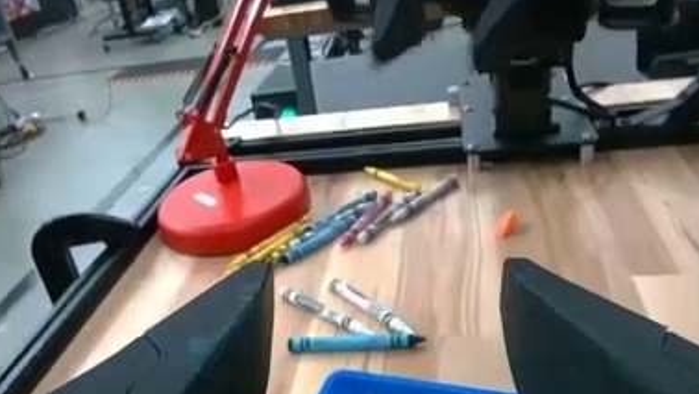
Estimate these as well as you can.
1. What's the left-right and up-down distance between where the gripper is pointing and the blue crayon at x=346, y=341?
left by 0.4 cm, down by 17.7 cm
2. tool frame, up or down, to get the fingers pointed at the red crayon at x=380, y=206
down
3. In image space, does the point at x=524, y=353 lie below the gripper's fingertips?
yes
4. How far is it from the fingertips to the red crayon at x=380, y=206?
44.7 cm
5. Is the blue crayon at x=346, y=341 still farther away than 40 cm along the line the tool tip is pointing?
no
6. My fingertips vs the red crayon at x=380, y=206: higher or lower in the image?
lower
